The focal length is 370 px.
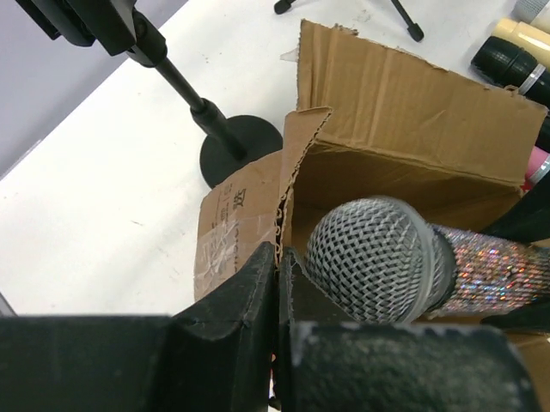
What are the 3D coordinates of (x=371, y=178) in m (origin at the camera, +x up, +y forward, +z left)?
(0.018, 0.245, -0.065)

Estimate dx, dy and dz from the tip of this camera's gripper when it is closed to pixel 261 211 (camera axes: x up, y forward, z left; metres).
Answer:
(0.016, 0.017, 0.008)

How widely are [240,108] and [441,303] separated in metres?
0.403

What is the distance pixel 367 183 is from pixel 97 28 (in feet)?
0.581

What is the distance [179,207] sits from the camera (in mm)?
479

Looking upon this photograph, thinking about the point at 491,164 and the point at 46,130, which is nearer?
the point at 491,164

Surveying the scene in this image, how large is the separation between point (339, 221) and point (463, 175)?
12.5cm

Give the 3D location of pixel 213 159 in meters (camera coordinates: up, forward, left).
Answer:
(0.058, 0.466, 0.075)

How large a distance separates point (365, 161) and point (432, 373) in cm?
20.3

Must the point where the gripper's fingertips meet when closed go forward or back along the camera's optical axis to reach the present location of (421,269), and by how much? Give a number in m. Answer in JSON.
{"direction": "back", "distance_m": 0.026}

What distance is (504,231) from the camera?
6.95 inches

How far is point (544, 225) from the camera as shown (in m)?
0.168

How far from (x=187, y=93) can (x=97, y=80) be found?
0.317 m

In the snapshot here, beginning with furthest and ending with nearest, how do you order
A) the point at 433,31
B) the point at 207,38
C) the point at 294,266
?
the point at 207,38 > the point at 433,31 > the point at 294,266

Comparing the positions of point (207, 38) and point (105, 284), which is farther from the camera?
point (207, 38)

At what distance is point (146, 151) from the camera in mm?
501

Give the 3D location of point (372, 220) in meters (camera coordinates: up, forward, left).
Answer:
(-0.005, 0.129, -0.034)

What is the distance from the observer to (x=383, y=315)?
0.120 meters

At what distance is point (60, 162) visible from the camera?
20.50 inches

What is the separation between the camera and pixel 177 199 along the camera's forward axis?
1.578ft

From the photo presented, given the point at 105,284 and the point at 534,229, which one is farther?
the point at 105,284

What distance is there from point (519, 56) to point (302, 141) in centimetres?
38.5

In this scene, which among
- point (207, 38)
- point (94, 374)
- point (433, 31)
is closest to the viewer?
point (94, 374)

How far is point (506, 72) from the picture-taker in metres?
0.404

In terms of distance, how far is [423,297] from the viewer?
12.5 cm

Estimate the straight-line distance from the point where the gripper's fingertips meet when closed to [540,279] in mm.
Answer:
120

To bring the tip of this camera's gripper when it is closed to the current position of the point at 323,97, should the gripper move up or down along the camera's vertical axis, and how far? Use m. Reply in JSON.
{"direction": "up", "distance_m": 0.080}
